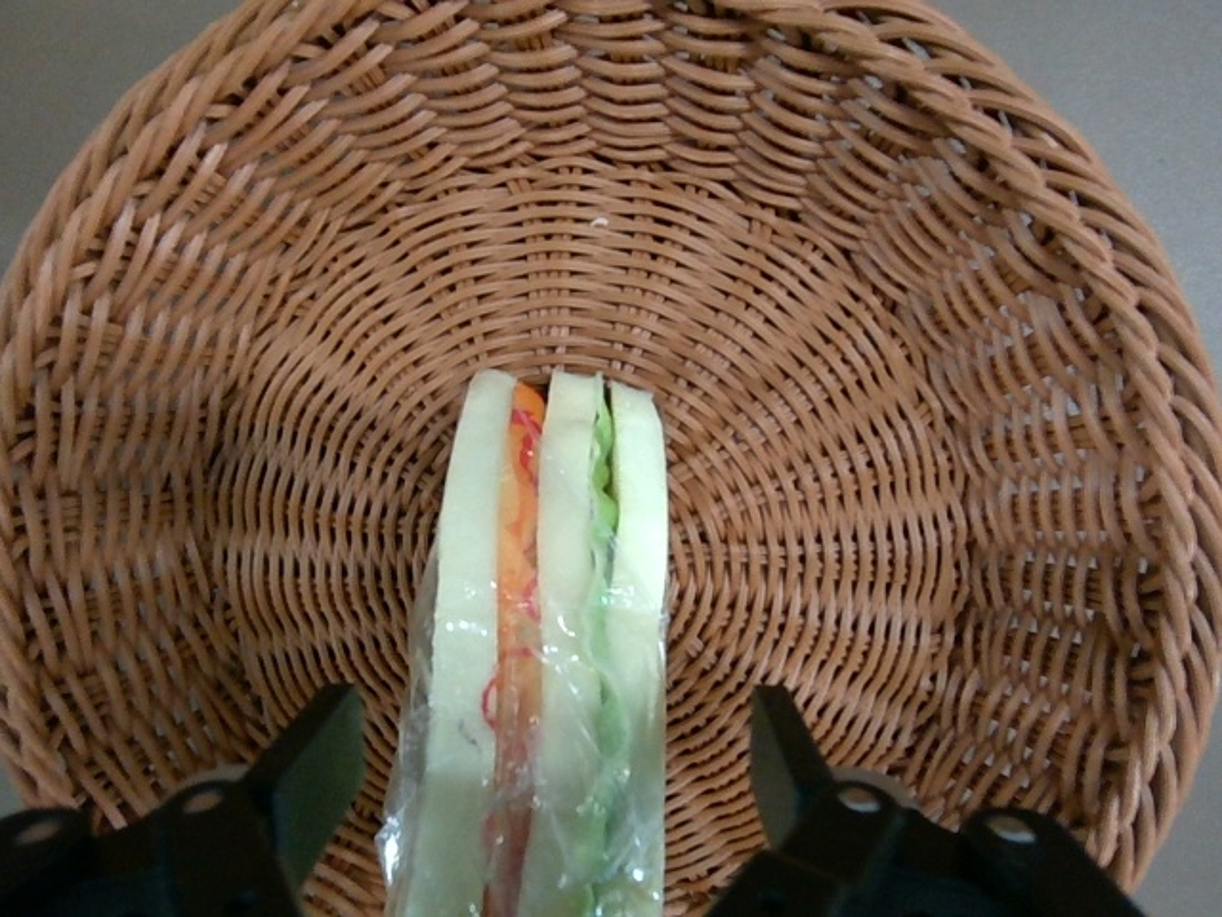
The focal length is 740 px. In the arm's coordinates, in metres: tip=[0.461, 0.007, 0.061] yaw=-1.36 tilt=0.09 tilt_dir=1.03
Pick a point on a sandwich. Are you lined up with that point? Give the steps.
Sandwich: pixel (545, 650)
Spot straight below the gripper: (561, 705)
Error right in the picture: about -0.001 m
Error up in the picture: about 0.020 m
Picture right, in the arm's axes = (cos(yaw), sin(yaw)) = (cos(-1.36), sin(-1.36)) = (0.209, -0.978)
Picture up, in the arm's axes = (-sin(yaw), cos(yaw)) = (0.978, 0.209)
Move = error right * picture right + error up * picture up = -0.001 * (0.209, -0.978) + 0.020 * (0.978, 0.209) = (0.019, 0.005) m
New position = tip + move = (0.461, 0.007) + (0.019, 0.005) = (0.480, 0.012) m
Distance to move = sqrt(0.019^2 + 0.005^2) = 0.01965 m
Lined up (within 0.02 m)? 0.01965 < 0.02, so yes
